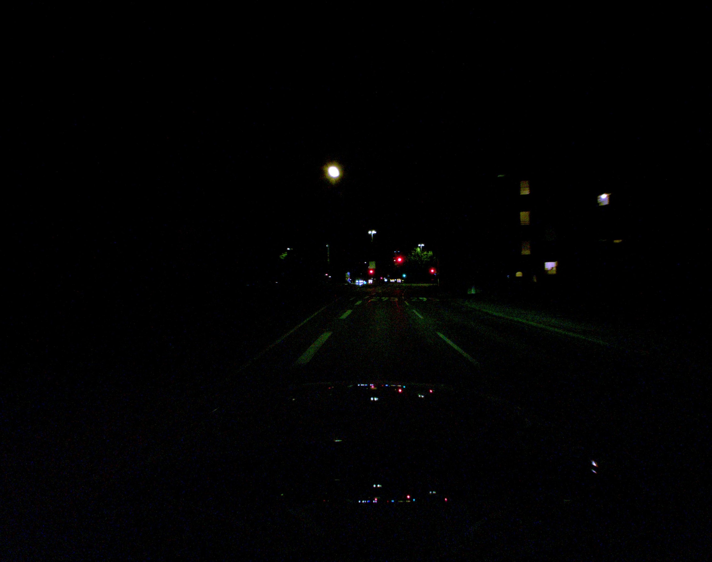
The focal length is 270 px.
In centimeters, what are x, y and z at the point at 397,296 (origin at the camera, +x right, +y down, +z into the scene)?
(352, 158, 2540)

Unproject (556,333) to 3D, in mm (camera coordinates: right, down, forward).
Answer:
(5438, 1477, 7430)

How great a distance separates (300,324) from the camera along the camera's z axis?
9251mm

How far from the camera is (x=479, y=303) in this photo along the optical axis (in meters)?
15.3

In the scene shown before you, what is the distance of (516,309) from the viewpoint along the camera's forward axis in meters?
11.9

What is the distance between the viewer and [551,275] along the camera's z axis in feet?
79.8

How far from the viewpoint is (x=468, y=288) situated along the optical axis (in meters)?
25.6

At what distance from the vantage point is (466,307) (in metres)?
14.6

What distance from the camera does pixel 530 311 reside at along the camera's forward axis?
11066 mm

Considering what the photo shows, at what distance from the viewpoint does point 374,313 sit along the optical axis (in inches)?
477

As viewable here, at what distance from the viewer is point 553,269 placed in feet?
80.7

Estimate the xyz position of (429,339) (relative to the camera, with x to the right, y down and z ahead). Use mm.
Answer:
(1753, 1517, 6797)

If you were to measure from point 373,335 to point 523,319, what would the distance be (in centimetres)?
557

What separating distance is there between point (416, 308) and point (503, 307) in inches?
163

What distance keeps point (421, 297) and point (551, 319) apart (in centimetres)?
1561

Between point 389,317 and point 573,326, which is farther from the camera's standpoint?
point 389,317

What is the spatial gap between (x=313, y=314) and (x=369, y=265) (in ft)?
173

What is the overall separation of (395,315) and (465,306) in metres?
5.88

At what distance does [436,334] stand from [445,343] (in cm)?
104
